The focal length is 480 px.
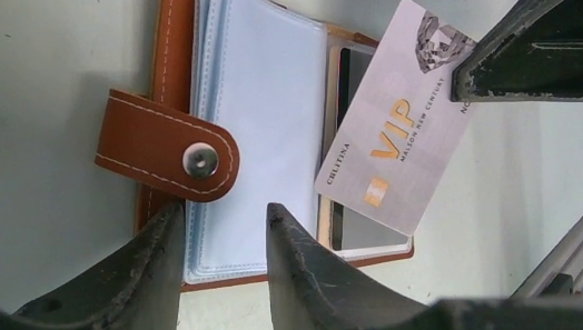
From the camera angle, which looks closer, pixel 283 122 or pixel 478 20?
pixel 283 122

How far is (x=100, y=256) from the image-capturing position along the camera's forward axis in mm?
134

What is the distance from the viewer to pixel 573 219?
519mm

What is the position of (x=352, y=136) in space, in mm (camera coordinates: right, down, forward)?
(23, -12, 195)

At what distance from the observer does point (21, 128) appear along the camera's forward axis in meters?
0.116

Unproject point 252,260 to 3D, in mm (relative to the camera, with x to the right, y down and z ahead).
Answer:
(-14, 33, 166)

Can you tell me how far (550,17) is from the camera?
20.5cm

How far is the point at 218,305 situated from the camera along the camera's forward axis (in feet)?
0.553

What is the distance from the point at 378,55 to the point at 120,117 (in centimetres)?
11.0

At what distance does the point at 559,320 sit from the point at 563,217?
0.516 metres

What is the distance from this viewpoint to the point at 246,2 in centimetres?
15.7

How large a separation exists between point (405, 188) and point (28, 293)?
0.150 m

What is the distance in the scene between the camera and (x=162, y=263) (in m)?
0.098

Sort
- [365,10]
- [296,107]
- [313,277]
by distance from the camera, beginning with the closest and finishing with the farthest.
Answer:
[313,277] < [296,107] < [365,10]

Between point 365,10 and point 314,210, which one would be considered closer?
point 314,210

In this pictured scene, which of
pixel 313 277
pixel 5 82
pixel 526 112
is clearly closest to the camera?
pixel 313 277

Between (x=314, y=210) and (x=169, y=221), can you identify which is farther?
(x=314, y=210)

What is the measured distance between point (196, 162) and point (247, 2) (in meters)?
0.063

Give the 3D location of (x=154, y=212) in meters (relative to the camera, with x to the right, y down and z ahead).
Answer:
(-0.043, 0.015, 0.144)

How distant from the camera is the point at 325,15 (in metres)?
0.210

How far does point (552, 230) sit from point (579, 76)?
294mm

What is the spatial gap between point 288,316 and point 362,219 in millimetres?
131

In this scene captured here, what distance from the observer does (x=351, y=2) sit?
0.224m
